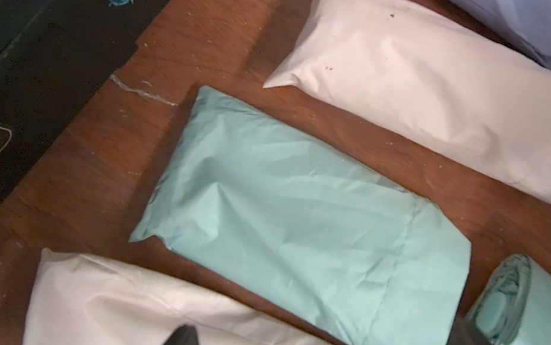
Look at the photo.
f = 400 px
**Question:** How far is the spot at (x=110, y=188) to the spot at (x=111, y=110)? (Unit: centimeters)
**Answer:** roughly 4.3 cm

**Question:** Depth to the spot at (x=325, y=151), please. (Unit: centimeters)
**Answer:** Estimated at 22.2 cm.

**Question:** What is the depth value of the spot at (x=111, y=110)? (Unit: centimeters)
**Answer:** Somewhere near 25.3 cm.

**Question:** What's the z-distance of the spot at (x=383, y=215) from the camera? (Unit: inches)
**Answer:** It's about 8.5 in away.

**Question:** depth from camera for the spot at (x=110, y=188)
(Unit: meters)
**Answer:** Close to 0.253 m.

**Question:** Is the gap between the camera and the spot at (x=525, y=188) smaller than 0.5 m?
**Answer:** Yep.

